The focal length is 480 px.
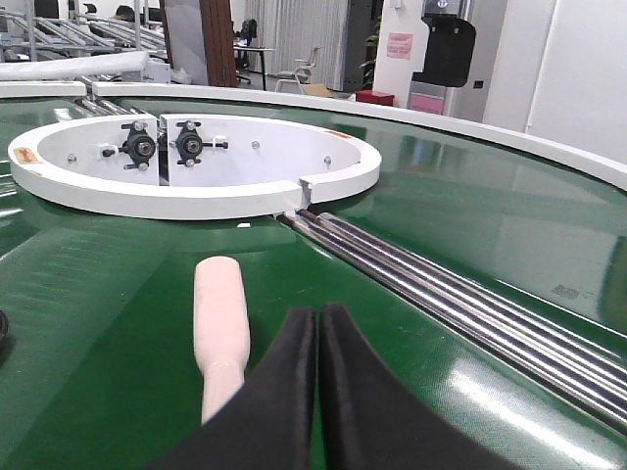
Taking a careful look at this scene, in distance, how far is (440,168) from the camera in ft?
3.484

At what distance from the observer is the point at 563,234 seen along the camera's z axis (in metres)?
0.735

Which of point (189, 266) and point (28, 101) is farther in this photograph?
point (28, 101)

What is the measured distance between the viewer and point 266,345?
1.351ft

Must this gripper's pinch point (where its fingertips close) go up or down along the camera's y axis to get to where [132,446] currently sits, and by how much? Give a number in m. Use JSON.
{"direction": "down", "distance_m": 0.112}

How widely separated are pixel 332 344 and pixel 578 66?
3812 mm

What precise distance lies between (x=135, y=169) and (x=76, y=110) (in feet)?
1.146

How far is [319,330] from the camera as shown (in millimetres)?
105

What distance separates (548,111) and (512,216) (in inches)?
122.80

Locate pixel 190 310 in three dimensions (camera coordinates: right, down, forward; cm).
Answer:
(-11.3, 8.6, 44.7)

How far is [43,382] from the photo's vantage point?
0.349 m

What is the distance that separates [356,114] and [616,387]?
4.558 feet

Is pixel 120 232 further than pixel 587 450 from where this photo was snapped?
Yes

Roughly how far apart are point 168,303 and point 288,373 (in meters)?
0.398

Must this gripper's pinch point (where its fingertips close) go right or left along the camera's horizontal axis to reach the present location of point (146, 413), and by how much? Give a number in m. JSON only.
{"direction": "left", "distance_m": 0.112}

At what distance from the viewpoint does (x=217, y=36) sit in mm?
2020

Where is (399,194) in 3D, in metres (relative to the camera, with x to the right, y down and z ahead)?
(0.154, -0.042, 0.862)

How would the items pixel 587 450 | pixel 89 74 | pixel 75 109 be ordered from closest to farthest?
pixel 587 450, pixel 75 109, pixel 89 74

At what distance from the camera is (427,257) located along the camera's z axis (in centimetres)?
62.0

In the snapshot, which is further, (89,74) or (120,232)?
(89,74)

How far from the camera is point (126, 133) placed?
103.5cm

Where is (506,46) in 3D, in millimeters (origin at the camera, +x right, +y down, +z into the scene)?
(1429, -1264, 3587)

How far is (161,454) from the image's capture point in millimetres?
300

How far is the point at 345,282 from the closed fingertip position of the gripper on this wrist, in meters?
0.408

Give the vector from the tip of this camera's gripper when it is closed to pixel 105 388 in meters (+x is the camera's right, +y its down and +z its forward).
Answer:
(-0.148, 0.092, 0.228)

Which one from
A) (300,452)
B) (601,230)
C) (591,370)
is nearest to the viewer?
(300,452)

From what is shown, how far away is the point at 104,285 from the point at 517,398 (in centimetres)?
38.4
